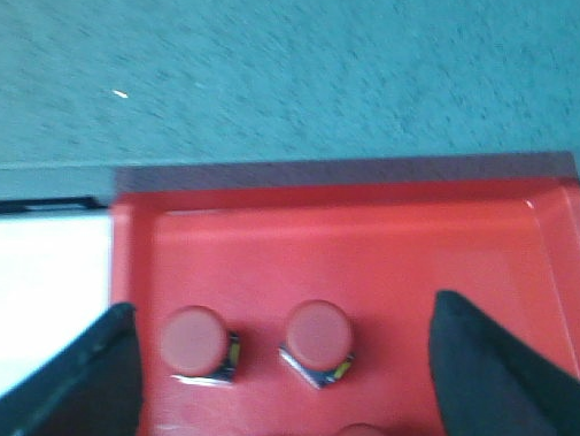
Input: Left or right: which way must the jaws travel to line up with the red tray located at (248, 253)? Answer in a sentence.
Output: For alignment with the red tray located at (248, 253), the direction of travel is left.
Input: How far must the jaws travel forward to reach the level of the red tray located at (248, 253)? Answer in a sentence.
Output: Only counting the approach direction, the red tray located at (248, 253) is forward of the fingertip plane by 262 mm.
Input: Work out how far left or right the red button located at (194, 336) is from the claw. Answer in a sentence.
Output: To be in line with the red button located at (194, 336), the fingertips should slide 49 mm to the left.
Input: Let me know the depth of the red button located at (194, 336). Answer in a sentence.
Output: The estimated depth of the red button located at (194, 336) from the camera is 305 mm.
